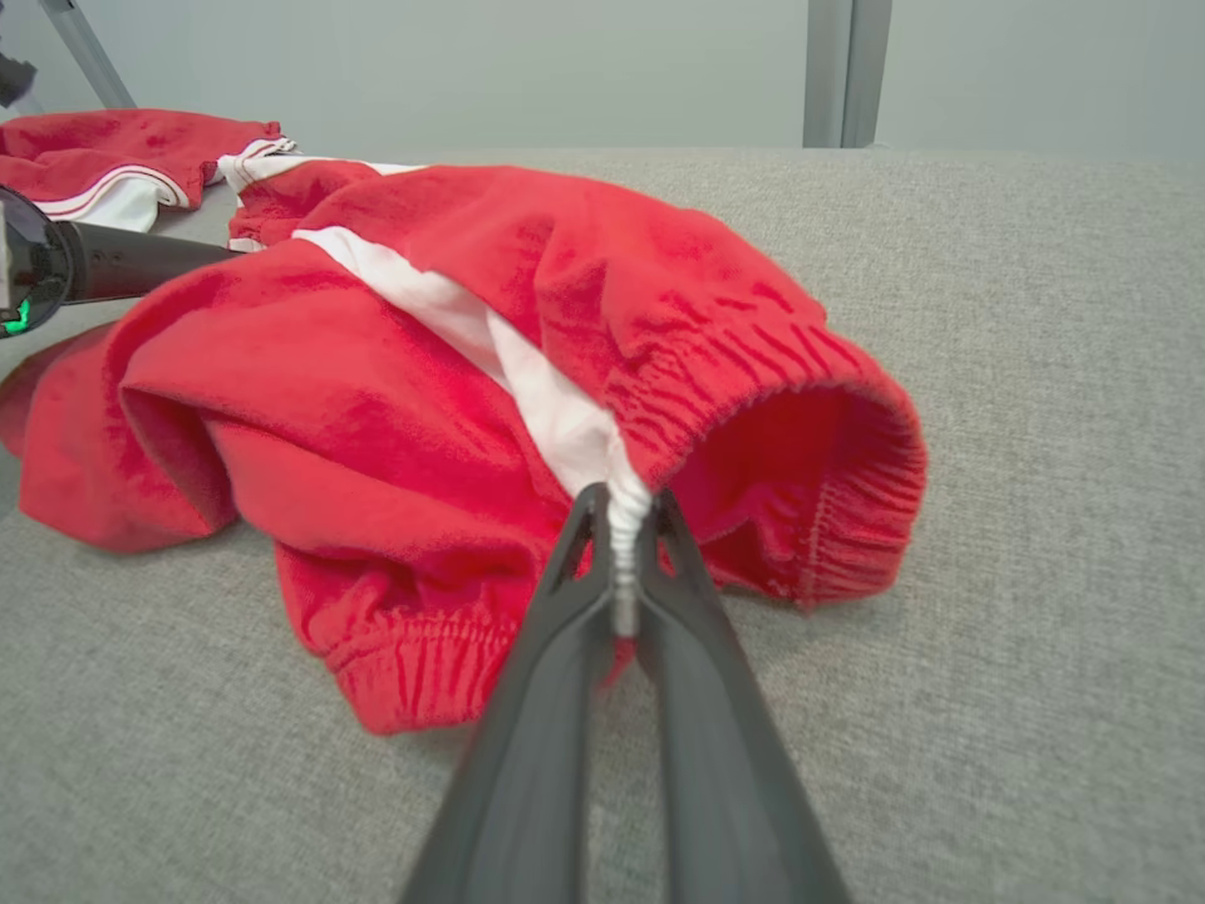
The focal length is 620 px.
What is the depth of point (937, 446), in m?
0.150
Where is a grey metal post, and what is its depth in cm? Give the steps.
Location: (860, 68)
Opposite edges: (806, 72), (882, 75)
Size in pixels = √((882 - 806)² + (75 - 72)²) = 76 px
Real size ≈ 6.6 cm
Distance from the camera = focal length × real size / size in pixels = 620 × 6.6 / 76 = 53.8 cm
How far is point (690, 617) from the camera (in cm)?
7.3
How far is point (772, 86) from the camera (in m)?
0.561
